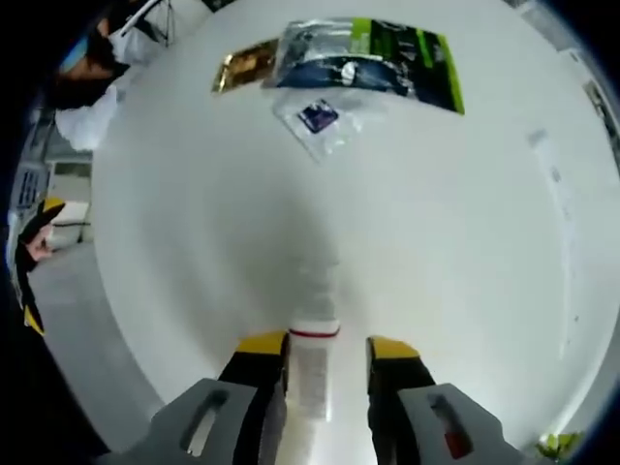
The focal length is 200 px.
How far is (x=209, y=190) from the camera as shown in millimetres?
137

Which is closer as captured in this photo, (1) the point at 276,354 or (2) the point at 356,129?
(1) the point at 276,354

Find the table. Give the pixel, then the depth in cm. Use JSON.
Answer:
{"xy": [194, 241], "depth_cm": 14.1}

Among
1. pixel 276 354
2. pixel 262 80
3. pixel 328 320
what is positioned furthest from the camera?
pixel 262 80

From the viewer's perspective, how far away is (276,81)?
0.124m

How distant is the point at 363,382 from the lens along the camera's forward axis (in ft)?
0.424

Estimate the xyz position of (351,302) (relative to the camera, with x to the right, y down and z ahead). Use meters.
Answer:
(0.018, 0.039, 0.127)

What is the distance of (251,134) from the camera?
13.0 centimetres

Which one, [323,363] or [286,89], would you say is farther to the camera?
[286,89]

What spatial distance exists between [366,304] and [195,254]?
135mm

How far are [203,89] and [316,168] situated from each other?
0.154 meters

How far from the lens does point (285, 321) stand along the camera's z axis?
13.4 cm

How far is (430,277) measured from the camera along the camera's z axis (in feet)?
0.391

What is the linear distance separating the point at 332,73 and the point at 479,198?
0.140 m

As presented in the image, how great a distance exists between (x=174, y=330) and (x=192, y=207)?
0.125 m

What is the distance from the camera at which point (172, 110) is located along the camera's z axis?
0.465 ft

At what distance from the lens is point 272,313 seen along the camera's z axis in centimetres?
13.5

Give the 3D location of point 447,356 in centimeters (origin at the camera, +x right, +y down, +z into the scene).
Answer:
(9.7, 8.9, 12.0)
